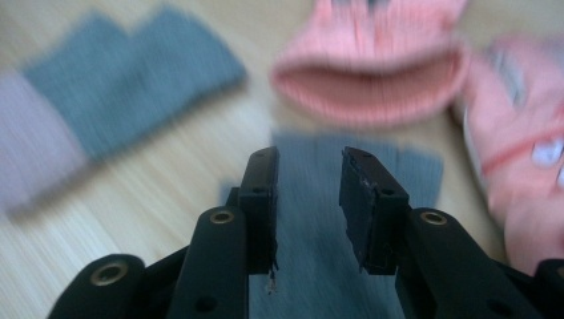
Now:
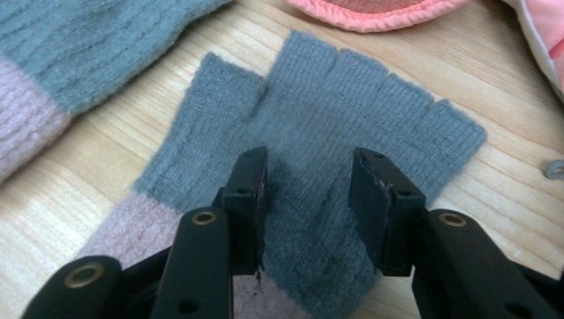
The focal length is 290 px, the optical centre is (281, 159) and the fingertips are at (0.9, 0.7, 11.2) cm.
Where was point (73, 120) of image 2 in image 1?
[93, 163]
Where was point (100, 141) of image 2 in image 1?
[113, 184]
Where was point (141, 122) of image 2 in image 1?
[148, 174]
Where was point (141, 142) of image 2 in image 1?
[147, 192]
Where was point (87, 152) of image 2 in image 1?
[101, 192]
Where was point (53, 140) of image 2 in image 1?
[75, 175]
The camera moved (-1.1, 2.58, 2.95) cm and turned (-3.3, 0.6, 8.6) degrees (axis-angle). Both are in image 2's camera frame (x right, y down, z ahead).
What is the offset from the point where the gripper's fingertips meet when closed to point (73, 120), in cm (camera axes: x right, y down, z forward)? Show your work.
Match in image 1: (93, 163)
Lens distortion: small
Corrected for the turn = (93, 163) rotated by (3.3, -0.6, -8.6) degrees = (91, 175)
Disparity in y = 175 - 120 = 55 px
Pixels from centre = 175 - 159 = 16 px
Depth = (focal length * move down - pixels from centre * move ahead) / disparity = (290 * 2.58 - 16 * 2.95) / 55 = (748.2 - 47.2) / 55 = 701 / 55 = 12.7 cm
Right of the camera = (x - centre x) * depth / focal length = (73 - 281) * 12.7 / 290 = -9.1 cm
Down from the camera = (y - centre y) * depth / focal length = (120 - 159) * 12.7 / 290 = -1.7 cm
Offset = (right, down, depth) - fingertips = (-9.1, -1.7, 12.7) - (0.9, 0.7, 11.2) = (-10.0, -2.4, 1.5) cm
If I closed now, would that point be between the fingertips? no
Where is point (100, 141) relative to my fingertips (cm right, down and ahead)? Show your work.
Match in image 1: (113, 184)
Lens distortion: small
Corrected for the turn = (113, 184) rotated by (3.3, -0.6, -8.6) degrees = (114, 192)
Disparity in y = 192 - 141 = 51 px
Pixels from centre = 192 - 159 = 33 px
Depth = (focal length * move down - pixels from centre * move ahead) / disparity = (290 * 2.58 - 33 * 2.95) / 51 = (748.2 - 97.35) / 51 = 650.85 / 51 = 12.8 cm
Right of the camera = (x - centre x) * depth / focal length = (100 - 281) * 12.8 / 290 = -8.0 cm
Down from the camera = (y - centre y) * depth / focal length = (141 - 159) * 12.8 / 290 = -0.8 cm
Offset = (right, down, depth) - fingertips = (-8.0, -0.8, 12.8) - (0.9, 0.7, 11.2) = (-8.9, -1.5, 1.6) cm
If I closed now, would that point be between the fingertips? no
